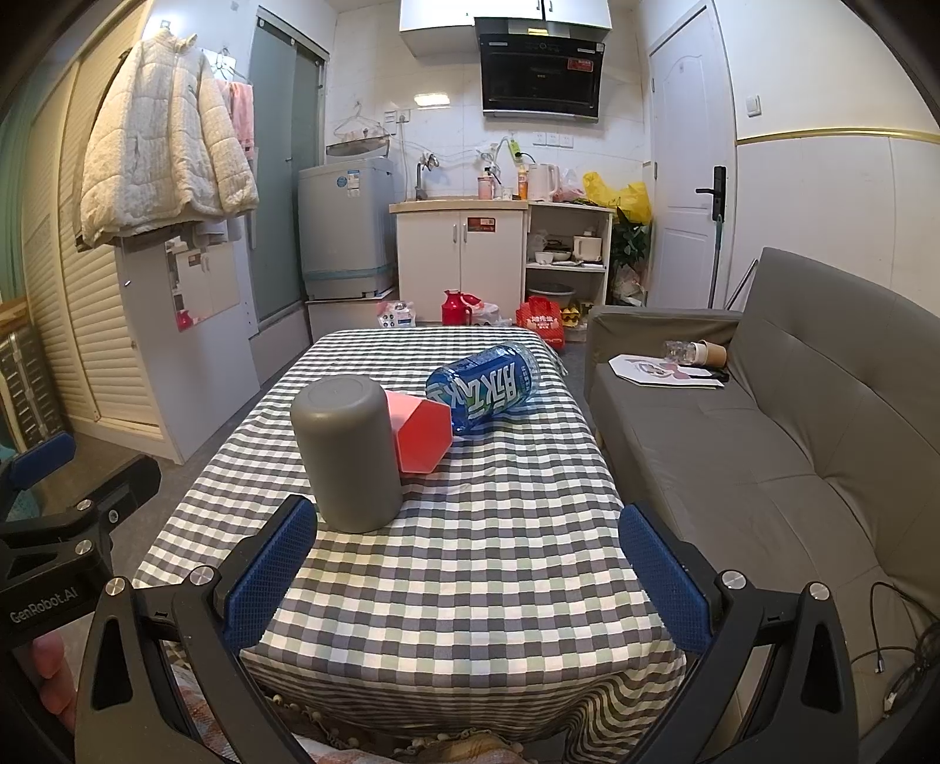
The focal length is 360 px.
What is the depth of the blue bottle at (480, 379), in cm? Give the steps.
Physical size ≈ 6.5 cm
Edges: (468, 356), (500, 413)
Apparent size = √((500 − 468)² + (413 − 356)²) = 65 px
Depth = focal length × physical size / apparent size = 360 × 6.5 / 65 = 36.0 cm
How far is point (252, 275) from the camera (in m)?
1.487
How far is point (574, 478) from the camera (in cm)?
29.6
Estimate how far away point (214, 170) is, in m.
0.793
